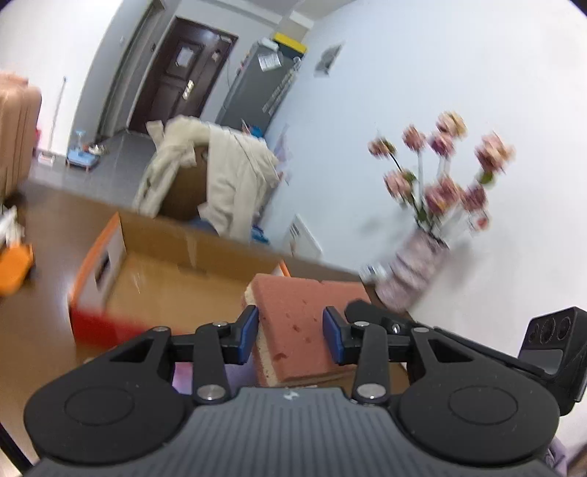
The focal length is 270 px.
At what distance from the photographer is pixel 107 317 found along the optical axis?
9.47 inches

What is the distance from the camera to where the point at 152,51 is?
9.943 feet

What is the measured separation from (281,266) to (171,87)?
4431mm

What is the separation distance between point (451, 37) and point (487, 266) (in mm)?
987

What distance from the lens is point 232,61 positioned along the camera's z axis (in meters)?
3.61

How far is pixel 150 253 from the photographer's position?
448mm

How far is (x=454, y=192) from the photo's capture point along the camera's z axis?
0.55 m

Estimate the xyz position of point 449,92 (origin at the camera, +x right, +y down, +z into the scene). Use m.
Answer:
(0.589, -0.576, 0.790)

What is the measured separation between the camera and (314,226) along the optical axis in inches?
57.10

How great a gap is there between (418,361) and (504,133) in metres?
0.86

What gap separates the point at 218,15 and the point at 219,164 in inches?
157.46

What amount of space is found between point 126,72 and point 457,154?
4.03m

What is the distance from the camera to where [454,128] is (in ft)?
1.77

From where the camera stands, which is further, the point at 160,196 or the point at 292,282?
the point at 160,196

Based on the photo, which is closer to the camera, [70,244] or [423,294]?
[70,244]

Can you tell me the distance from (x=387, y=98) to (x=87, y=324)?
1.38 meters

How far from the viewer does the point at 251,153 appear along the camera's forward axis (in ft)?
3.54

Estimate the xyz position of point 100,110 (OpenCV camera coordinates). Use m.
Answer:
(-2.245, -1.565, 2.321)

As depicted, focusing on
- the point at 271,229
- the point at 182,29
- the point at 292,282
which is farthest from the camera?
the point at 182,29

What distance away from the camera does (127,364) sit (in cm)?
6.3

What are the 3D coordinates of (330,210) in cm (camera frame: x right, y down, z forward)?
(18.8, -17.6, 135.4)

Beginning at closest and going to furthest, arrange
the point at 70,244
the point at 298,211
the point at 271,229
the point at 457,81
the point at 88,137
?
the point at 70,244, the point at 457,81, the point at 298,211, the point at 271,229, the point at 88,137

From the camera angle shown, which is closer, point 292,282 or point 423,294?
point 292,282
